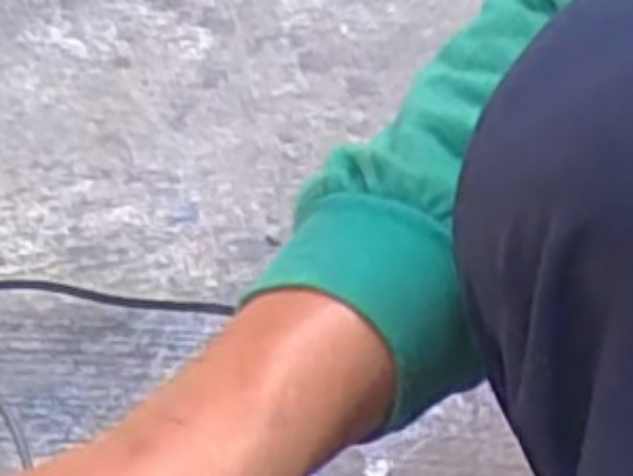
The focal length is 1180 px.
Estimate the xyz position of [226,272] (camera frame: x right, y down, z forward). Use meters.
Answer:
(-0.053, 0.020, 0.687)

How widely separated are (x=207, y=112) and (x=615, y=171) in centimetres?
54.1

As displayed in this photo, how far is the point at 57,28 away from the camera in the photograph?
80.3 cm

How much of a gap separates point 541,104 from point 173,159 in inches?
19.24

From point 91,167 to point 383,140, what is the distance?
0.388 meters

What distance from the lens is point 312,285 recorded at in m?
0.342

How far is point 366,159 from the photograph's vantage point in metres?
0.362

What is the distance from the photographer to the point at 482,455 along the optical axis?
2.072 feet

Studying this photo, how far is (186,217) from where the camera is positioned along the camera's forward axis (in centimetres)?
70.9

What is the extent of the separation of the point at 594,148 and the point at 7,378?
0.448 m

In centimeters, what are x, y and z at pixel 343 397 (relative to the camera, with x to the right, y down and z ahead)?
(0.7, 4.4, 32.9)

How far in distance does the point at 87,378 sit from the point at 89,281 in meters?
0.068

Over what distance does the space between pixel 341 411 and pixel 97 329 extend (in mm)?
345

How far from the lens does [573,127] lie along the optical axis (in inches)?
9.88

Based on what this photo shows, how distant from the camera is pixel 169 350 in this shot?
647mm

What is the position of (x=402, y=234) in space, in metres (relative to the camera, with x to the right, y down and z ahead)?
(0.024, -0.001, 0.348)

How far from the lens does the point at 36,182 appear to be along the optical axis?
28.14 inches

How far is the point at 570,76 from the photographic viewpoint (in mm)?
265
